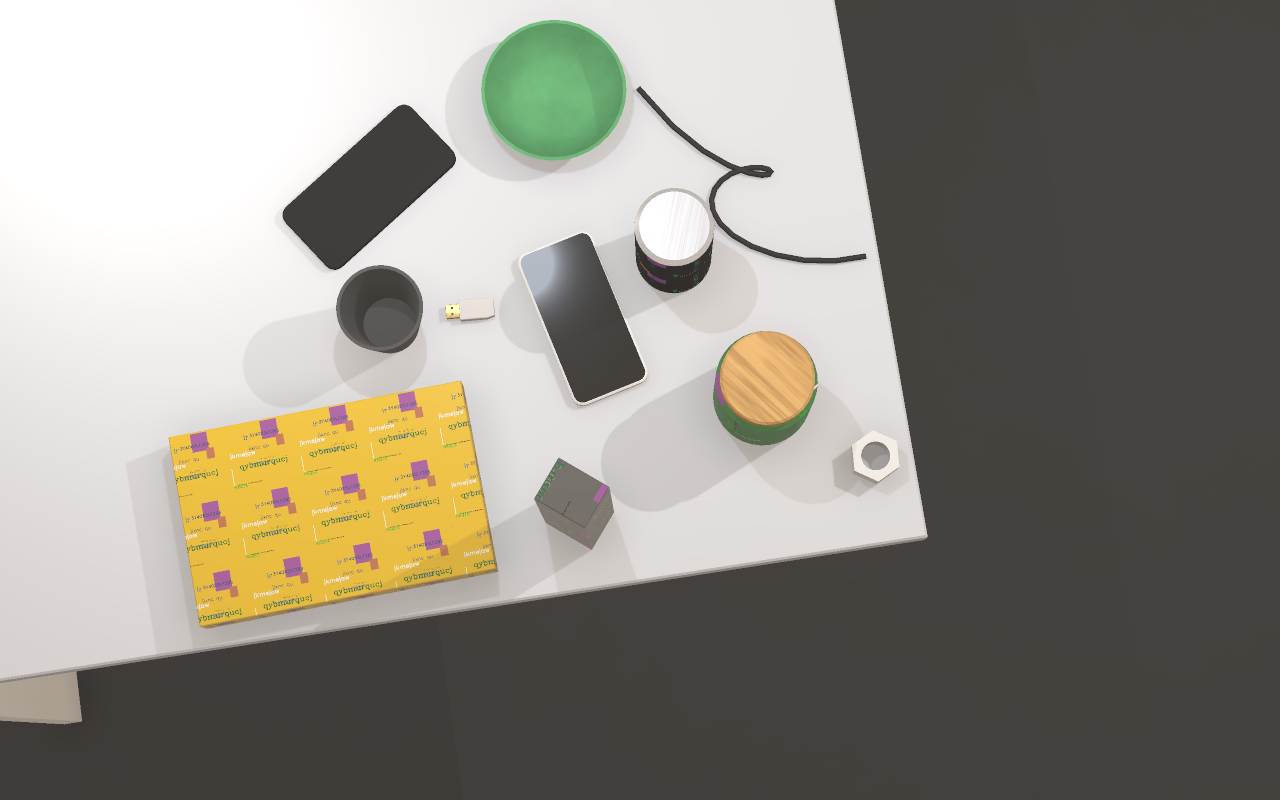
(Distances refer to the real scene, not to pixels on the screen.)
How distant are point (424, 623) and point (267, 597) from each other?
2.294 ft

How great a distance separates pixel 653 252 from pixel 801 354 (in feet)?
0.485

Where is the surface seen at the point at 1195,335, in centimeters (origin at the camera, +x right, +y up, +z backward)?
(64.3, 7.5, -269.5)

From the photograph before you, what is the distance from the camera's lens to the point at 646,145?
2055 mm

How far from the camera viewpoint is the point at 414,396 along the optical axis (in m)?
1.987

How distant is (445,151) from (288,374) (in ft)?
0.784

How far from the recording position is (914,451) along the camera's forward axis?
8.785 feet

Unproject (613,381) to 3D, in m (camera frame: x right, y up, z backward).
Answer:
(-0.023, 0.016, -2.014)

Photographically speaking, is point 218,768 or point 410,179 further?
point 218,768

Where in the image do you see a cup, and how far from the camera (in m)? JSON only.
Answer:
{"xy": [380, 309], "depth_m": 2.030}

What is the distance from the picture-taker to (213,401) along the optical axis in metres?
2.023

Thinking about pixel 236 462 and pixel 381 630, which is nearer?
pixel 236 462

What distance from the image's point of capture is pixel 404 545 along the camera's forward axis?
196.8 cm

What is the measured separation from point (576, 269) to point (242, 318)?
0.295 metres

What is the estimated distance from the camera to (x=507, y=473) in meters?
2.011

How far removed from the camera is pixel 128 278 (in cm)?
204.0

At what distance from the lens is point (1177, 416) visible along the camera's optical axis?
8.796ft

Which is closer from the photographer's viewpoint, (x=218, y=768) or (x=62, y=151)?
(x=62, y=151)
